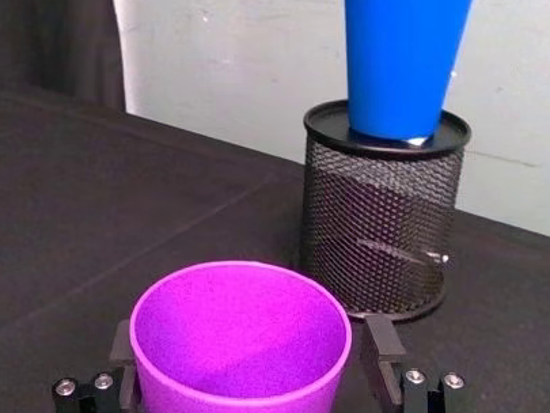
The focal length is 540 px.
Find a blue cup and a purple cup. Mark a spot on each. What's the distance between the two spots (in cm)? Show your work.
Blue cup: at (408, 8), depth ≈ 23.3 cm
Purple cup: at (241, 344), depth ≈ 16.8 cm
Difference in the image plane ≈ 14.6 cm
Depth difference = 23.3 − 16.8 = 6.5 cm
Distance = √(difference in the image plane² + depth difference²) = √(14.6² + 6.5²) = 16.0 cm
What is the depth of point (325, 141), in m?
0.263
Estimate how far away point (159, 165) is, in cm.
48.5
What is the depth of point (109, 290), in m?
0.311
